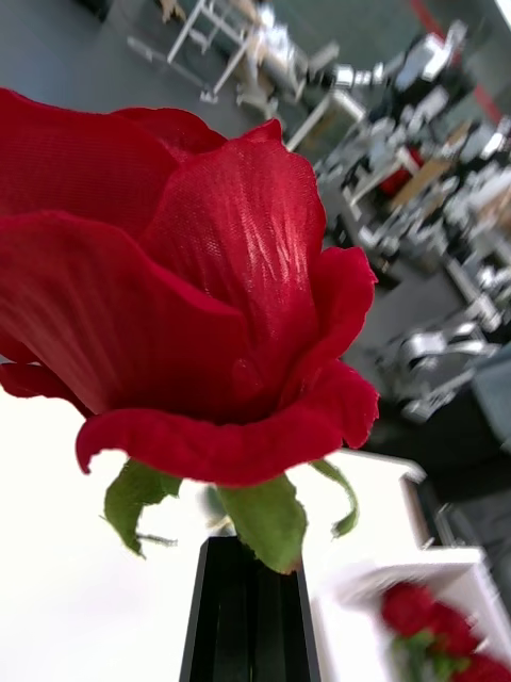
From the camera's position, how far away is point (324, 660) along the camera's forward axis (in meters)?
0.482

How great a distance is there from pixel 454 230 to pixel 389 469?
1284mm

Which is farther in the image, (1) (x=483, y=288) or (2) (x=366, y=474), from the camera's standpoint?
(1) (x=483, y=288)

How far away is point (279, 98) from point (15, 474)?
5.207 meters

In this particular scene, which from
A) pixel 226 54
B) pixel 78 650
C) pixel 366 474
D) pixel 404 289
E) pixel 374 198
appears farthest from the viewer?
pixel 374 198

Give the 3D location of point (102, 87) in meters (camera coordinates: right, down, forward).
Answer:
(-0.961, -1.621, 2.642)

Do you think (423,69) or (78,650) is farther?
(423,69)

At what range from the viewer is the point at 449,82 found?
206.4cm

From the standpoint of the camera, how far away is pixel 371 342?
10.033 ft

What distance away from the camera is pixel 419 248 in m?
5.308

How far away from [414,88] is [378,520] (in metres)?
2.281

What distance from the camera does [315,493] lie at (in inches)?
25.58

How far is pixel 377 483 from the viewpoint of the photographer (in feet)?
2.548

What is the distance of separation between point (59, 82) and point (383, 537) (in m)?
2.769

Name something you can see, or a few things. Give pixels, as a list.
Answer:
- red rose (181, 321)

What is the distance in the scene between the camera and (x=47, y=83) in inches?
88.96

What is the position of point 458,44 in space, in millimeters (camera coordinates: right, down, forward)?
(1079, -1565, 2173)

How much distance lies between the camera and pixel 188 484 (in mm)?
514
